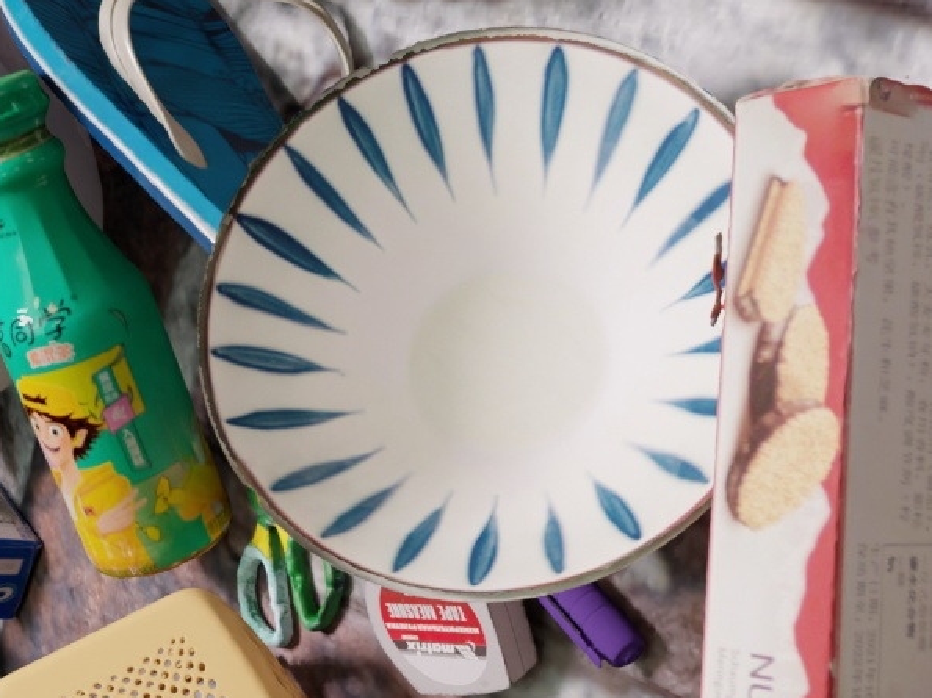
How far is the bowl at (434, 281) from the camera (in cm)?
45.2
